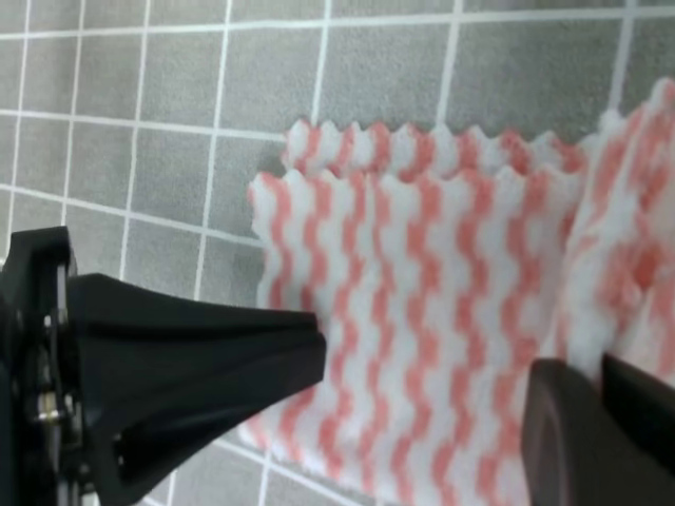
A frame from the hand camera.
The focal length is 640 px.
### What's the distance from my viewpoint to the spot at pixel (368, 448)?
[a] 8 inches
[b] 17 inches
[a]

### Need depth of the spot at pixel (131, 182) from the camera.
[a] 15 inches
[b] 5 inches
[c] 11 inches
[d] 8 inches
[c]

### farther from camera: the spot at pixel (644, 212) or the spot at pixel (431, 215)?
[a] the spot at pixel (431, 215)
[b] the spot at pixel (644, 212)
[a]

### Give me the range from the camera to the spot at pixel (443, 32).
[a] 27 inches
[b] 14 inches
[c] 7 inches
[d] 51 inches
[c]

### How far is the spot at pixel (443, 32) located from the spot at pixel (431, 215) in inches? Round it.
2 inches

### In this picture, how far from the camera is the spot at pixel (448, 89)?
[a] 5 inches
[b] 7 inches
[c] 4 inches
[b]

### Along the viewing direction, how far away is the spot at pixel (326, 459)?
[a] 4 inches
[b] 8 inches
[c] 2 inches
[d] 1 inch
[b]

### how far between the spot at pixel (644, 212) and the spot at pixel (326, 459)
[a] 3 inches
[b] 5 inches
[b]

